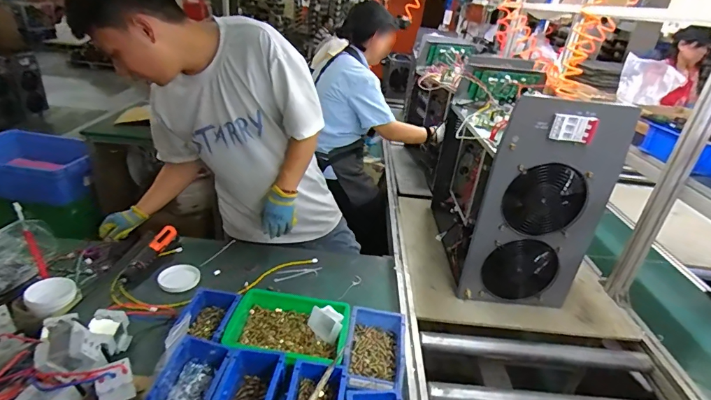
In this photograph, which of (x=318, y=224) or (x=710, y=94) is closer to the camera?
(x=710, y=94)

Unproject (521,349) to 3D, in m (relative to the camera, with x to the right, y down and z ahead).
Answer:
(0.425, 0.384, 1.028)

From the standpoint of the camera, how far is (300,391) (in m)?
0.75

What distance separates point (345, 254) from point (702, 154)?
98.3 centimetres

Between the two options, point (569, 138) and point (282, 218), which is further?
point (282, 218)

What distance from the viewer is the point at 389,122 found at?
1618 mm

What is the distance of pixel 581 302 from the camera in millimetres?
1167

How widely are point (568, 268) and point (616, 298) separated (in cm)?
25.8

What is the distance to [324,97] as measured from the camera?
1.52m

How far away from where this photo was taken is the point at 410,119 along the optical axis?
86.49 inches

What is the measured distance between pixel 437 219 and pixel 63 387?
3.972 feet

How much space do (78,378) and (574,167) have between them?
3.533 feet

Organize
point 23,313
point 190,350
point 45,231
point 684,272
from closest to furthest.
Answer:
1. point 190,350
2. point 23,313
3. point 45,231
4. point 684,272

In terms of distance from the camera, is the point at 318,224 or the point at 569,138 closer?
the point at 569,138

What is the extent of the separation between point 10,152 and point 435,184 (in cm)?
187.6

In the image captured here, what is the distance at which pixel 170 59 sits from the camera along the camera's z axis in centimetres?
98.8

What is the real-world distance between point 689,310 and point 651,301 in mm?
99

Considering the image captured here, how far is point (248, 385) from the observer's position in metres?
0.77

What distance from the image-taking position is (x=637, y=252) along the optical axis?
3.695ft

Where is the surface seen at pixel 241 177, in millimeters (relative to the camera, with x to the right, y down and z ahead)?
(-354, -71, 1234)

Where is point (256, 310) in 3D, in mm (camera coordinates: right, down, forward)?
(-231, 257, 922)

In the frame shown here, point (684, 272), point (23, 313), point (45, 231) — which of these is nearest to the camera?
point (23, 313)

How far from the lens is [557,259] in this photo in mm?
1069
